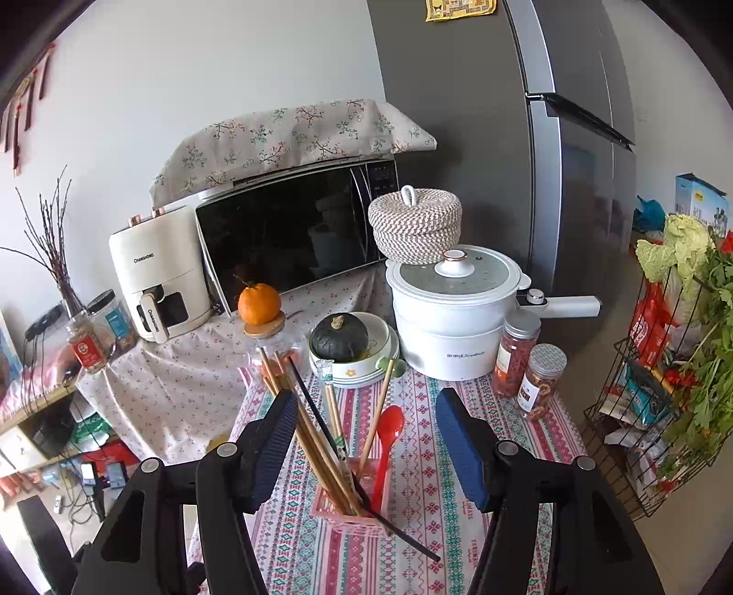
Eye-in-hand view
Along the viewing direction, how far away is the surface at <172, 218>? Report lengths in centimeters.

47.3

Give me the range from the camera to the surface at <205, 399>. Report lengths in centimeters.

64.6

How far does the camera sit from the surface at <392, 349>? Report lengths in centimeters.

50.0

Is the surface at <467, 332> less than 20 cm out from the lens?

no

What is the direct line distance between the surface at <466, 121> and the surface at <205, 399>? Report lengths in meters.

0.965

